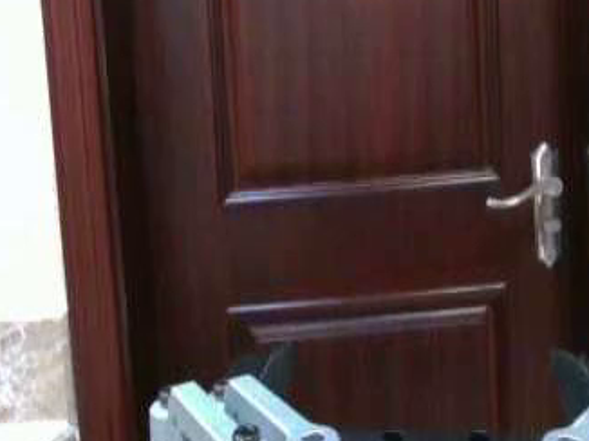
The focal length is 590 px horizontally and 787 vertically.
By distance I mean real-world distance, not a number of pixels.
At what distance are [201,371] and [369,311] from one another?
0.272 meters

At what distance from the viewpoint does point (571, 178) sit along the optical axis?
84.5 centimetres

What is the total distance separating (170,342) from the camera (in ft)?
3.188

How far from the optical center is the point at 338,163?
91.5 cm

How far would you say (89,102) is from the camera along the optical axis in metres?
0.844

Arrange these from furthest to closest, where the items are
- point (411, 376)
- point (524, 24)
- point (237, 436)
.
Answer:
point (411, 376)
point (524, 24)
point (237, 436)

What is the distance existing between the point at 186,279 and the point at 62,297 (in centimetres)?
17.1

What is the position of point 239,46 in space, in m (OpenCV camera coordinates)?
(-0.082, -0.202, 0.919)

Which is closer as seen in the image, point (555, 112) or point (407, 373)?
point (555, 112)

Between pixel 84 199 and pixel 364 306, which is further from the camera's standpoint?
pixel 364 306

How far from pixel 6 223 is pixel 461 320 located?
0.667 m

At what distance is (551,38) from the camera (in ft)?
2.779

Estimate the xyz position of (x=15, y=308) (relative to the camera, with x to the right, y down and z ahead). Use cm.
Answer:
(-37.9, 8.8, 89.3)

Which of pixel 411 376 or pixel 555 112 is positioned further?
pixel 411 376

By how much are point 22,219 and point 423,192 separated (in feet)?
1.878

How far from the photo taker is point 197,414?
6.01 inches

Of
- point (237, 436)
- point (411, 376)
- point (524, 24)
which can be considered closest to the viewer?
point (237, 436)

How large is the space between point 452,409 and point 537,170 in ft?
1.028

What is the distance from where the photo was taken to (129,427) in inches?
34.81

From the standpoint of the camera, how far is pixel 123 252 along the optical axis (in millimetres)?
880

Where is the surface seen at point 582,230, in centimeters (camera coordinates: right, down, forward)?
(43.0, 1.2, 82.8)

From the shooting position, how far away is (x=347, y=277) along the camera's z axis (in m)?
0.927

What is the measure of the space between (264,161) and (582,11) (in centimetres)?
50.6
